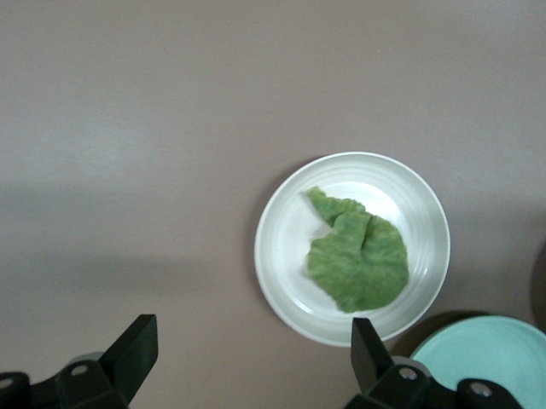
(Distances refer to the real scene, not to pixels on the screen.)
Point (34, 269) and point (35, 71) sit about 20.0 cm from each other.
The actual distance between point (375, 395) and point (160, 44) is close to 35.3 cm.
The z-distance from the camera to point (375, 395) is 9.1 cm.
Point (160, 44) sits 33.0 cm from the camera.
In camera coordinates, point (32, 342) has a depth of 34.0 cm.
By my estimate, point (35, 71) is 32.5 cm from the camera.
